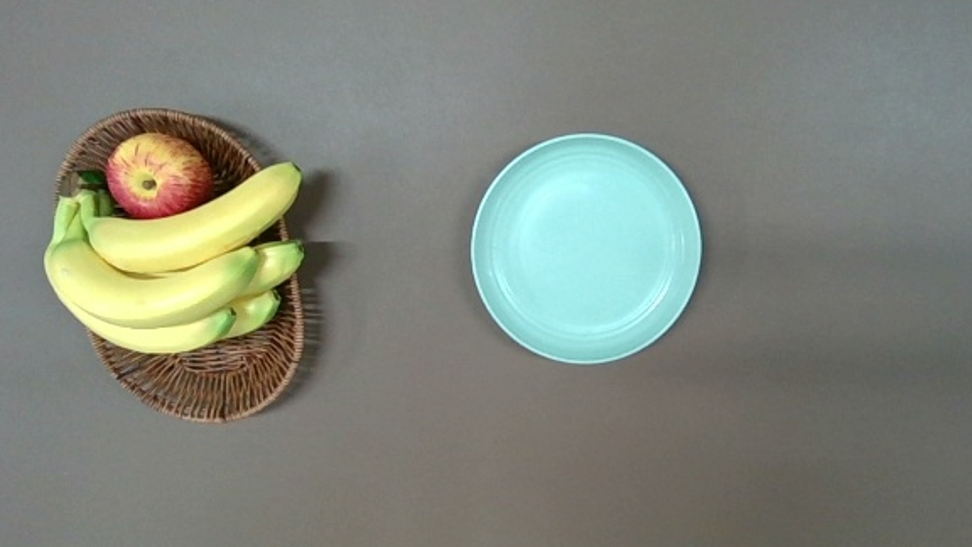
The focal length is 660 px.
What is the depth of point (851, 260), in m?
0.584
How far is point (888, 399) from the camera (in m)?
0.617
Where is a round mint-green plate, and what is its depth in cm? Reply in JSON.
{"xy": [586, 233], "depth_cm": 58.1}
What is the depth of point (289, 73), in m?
0.556
